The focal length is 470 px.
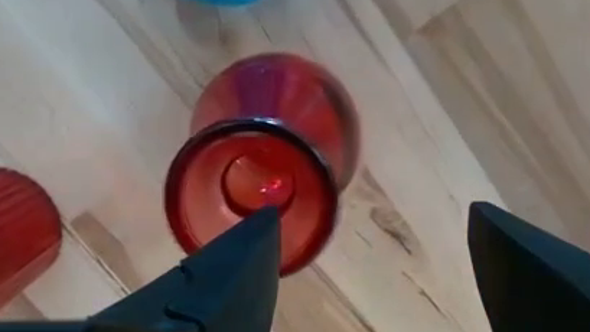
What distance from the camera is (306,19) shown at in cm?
20.3

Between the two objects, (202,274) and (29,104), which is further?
(29,104)

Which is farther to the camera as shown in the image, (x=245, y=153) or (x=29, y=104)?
(x=29, y=104)

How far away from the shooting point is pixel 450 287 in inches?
9.19

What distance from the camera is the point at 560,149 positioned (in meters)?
0.211

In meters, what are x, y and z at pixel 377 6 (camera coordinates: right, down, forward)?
(0.036, -0.070, 0.200)

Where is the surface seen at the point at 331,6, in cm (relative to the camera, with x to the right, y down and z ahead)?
(1.6, -7.0, 20.1)

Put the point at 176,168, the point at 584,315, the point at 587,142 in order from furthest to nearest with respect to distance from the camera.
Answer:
the point at 587,142 → the point at 176,168 → the point at 584,315

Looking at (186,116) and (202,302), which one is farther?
(186,116)

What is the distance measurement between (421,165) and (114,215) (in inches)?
5.87

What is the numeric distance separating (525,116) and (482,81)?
0.027m

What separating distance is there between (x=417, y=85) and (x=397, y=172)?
42mm

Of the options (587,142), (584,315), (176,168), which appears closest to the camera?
(584,315)

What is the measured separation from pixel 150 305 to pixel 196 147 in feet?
0.188

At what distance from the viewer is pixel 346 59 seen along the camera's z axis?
0.207 m

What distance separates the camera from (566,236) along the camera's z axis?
0.222m

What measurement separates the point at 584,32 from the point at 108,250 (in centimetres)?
24.6

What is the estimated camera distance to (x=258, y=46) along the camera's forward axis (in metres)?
0.208

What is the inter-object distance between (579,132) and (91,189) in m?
0.232

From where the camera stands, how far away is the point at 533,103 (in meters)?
0.206

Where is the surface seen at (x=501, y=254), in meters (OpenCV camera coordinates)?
(0.039, 0.017, 0.085)

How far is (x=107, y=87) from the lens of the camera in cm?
21.7

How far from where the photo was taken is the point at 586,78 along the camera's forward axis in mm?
202
